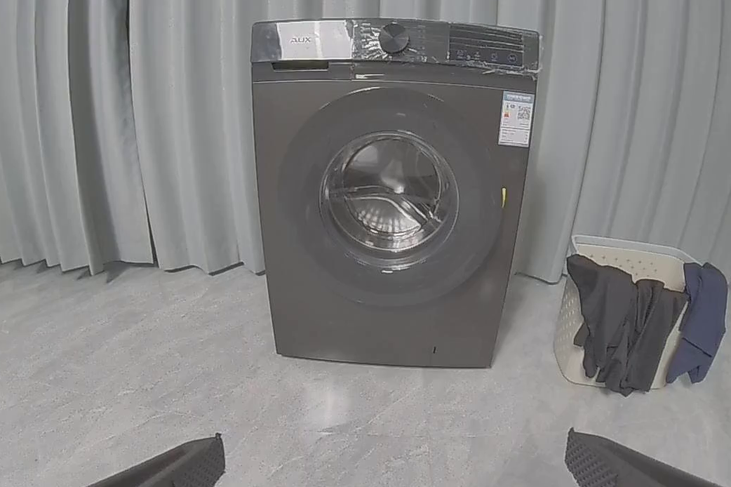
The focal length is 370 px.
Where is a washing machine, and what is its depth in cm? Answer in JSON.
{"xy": [390, 129], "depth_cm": 72.4}
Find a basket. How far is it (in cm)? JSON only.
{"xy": [642, 259], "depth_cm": 97.7}
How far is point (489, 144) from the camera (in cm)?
72.5
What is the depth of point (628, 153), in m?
1.222
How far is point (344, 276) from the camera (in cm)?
84.3
